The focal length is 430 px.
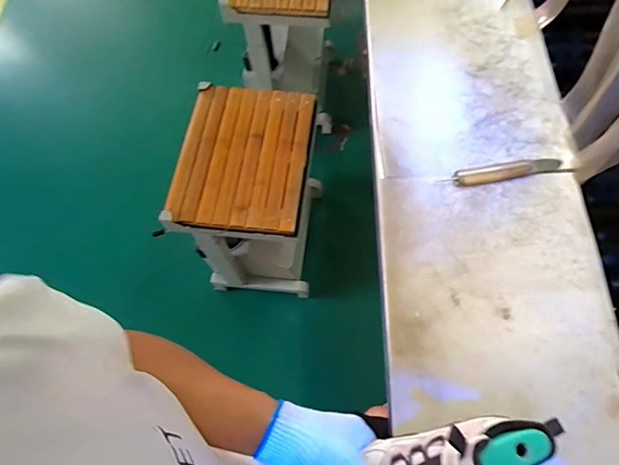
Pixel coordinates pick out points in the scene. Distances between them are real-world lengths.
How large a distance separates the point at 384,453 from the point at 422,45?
0.642 metres

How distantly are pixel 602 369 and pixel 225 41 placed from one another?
3.886 ft

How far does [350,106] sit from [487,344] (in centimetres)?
123.2

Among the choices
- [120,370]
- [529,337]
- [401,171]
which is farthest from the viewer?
[401,171]

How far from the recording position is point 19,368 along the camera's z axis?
0.253 m

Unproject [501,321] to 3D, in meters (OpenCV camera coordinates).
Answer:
(0.249, 0.115, 0.536)

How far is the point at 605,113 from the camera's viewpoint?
21.79 inches

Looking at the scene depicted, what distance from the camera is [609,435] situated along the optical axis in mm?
472

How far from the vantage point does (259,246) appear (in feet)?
3.793

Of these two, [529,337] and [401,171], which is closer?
[529,337]

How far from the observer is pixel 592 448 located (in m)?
0.470

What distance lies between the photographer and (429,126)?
26.38 inches

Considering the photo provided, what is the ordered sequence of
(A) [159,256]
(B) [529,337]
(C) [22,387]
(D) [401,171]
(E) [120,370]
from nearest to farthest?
(C) [22,387] < (E) [120,370] < (B) [529,337] < (D) [401,171] < (A) [159,256]

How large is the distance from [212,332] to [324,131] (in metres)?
0.822

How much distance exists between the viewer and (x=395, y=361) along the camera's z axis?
0.534 m

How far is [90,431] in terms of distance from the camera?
0.899 feet

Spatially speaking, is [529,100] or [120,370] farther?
[529,100]

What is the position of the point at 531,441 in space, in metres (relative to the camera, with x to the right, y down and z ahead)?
(0.215, 0.201, 0.395)

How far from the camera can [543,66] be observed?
71.2 centimetres

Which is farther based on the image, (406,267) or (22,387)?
(406,267)

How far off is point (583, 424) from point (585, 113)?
1.402 feet

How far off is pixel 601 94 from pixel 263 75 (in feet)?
3.265

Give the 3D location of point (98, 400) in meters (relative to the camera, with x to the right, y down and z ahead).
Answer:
(-0.136, 0.110, 0.293)
